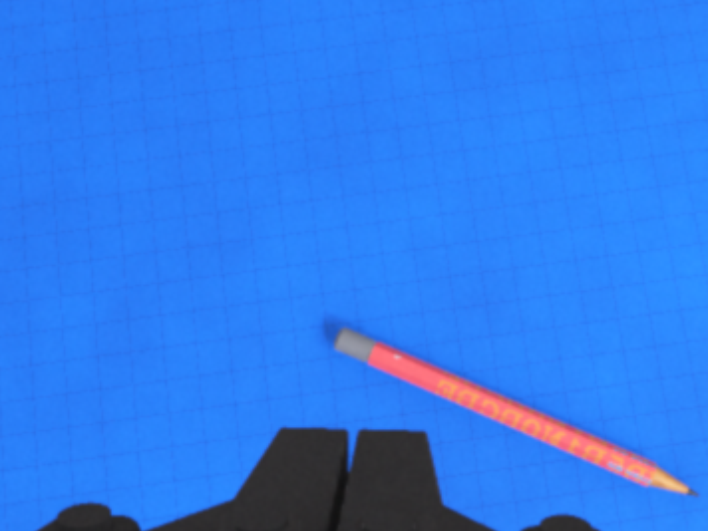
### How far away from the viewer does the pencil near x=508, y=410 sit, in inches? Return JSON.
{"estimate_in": 13.1}

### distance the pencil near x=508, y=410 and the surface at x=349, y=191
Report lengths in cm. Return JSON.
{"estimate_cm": 8.1}

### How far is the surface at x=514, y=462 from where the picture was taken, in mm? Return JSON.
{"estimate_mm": 337}

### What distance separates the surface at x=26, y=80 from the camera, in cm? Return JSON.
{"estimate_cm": 36.3}

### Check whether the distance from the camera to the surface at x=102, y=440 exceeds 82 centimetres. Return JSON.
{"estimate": false}

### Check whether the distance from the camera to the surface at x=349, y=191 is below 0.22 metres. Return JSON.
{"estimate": false}

